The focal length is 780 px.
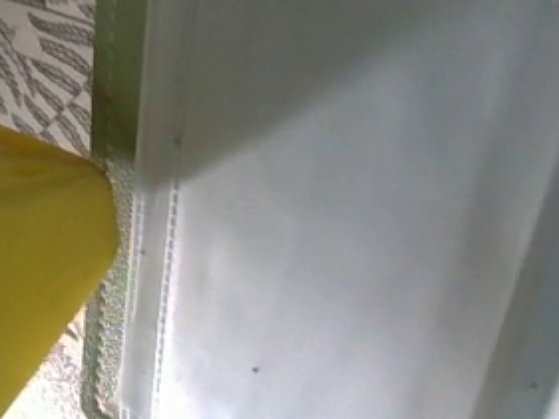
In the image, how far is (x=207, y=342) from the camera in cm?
12.9

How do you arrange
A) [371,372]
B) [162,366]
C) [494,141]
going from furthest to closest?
[162,366] > [371,372] > [494,141]

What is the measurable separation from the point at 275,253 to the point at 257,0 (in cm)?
3.6

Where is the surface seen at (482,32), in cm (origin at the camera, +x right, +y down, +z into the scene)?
(2.3, -2.0, 8.9)

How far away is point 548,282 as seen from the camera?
0.096 meters

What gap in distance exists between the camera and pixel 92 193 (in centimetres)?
11.2

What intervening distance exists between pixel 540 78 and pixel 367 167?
0.080 ft

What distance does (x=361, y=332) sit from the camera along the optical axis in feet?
0.368

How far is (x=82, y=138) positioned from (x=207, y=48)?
0.139ft

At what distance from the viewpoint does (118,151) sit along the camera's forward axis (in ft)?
0.416

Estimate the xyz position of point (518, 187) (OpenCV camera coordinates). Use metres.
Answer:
(0.028, -0.003, 0.093)

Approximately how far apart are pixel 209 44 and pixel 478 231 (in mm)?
44

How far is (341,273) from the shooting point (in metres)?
0.110

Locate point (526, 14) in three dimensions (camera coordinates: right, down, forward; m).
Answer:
(0.027, -0.021, 0.086)

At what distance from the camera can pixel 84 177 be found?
0.111 m

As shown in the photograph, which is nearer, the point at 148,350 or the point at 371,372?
the point at 371,372

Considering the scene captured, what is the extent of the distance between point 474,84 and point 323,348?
0.046 meters

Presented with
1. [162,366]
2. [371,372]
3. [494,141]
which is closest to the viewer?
[494,141]

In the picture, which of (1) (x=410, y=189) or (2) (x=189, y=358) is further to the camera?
(2) (x=189, y=358)

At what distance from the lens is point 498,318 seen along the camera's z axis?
10.1 cm

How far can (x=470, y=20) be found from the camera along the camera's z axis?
0.089 m

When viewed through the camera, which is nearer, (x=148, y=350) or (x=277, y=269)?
(x=277, y=269)
